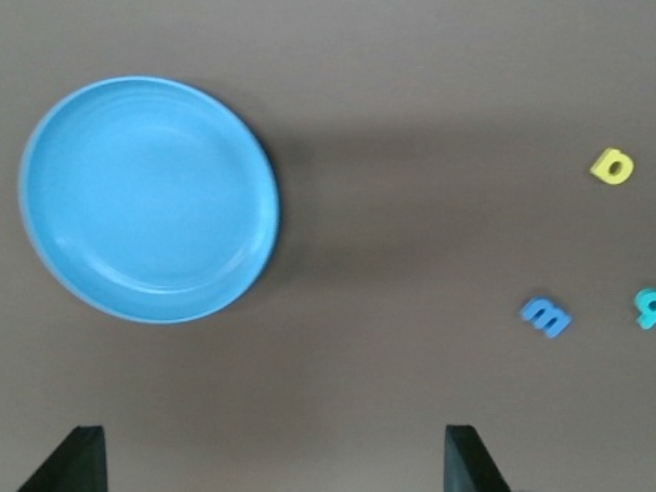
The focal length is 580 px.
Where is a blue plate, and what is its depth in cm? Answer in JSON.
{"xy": [149, 196], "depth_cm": 45.6}
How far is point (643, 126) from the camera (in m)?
0.432
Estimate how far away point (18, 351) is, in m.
0.508
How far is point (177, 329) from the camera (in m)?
0.496
